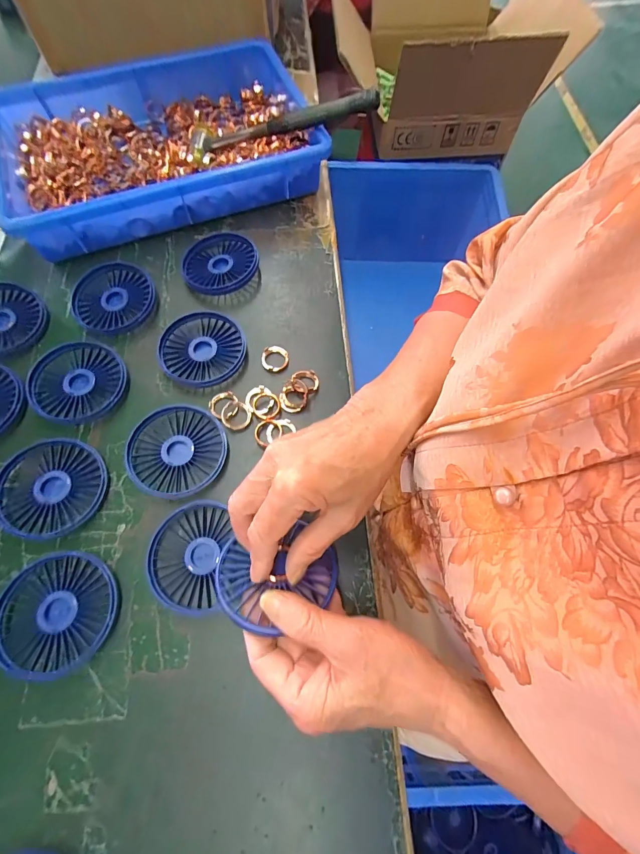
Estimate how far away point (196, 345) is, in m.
0.38
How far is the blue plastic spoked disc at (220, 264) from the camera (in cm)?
42.9
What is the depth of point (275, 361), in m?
0.38
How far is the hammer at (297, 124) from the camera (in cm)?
44.1
